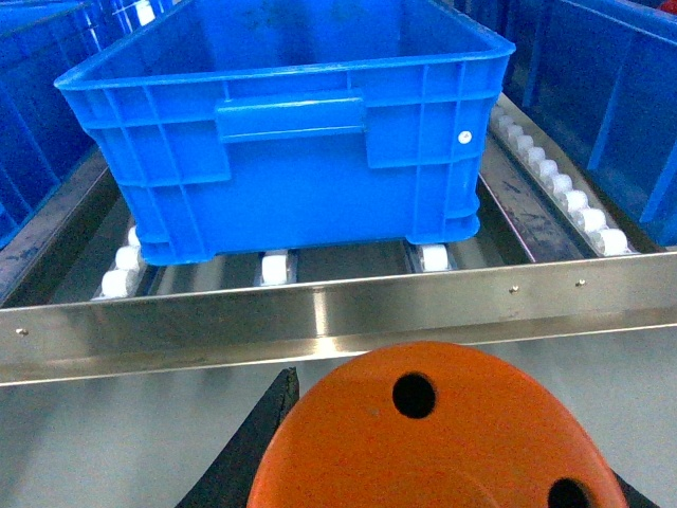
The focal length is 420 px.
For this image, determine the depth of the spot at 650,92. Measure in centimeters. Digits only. 37.8
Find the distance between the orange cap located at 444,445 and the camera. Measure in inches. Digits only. 2.6
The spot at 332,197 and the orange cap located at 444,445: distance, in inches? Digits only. 11.9
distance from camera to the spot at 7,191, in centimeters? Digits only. 44.1
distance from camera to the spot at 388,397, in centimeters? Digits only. 7.1
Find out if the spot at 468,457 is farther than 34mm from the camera yes
